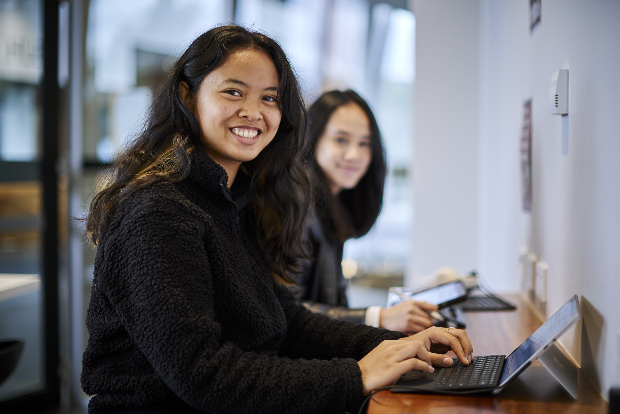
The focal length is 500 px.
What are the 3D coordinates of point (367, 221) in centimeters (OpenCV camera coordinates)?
(25, 6, 219)

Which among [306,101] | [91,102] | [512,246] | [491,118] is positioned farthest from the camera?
[91,102]

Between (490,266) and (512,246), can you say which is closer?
(512,246)

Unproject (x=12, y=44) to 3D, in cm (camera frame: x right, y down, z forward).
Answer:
(-158, -86, 263)

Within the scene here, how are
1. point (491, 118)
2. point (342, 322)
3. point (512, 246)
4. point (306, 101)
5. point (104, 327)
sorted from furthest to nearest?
point (491, 118)
point (512, 246)
point (306, 101)
point (342, 322)
point (104, 327)

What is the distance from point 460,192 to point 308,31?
299 centimetres

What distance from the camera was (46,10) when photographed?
9.11 feet

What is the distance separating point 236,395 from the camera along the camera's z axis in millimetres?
871

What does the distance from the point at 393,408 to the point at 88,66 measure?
9.97 feet

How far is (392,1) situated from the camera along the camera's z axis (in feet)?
16.9

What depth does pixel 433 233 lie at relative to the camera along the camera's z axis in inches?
115

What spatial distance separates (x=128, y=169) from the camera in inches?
43.4

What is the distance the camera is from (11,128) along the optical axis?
268 centimetres

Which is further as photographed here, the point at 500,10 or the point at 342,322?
the point at 500,10

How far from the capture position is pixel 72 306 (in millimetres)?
3082

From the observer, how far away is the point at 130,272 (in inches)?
35.4

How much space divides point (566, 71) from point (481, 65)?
1725 millimetres

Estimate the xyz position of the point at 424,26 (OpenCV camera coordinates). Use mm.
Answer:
(659, -1033, 2850)

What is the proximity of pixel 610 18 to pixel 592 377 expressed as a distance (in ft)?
2.31

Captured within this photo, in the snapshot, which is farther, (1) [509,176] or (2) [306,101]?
(1) [509,176]

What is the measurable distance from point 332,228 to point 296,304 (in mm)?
718

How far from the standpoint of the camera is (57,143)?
2.88 metres

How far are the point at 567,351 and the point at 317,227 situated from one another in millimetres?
997
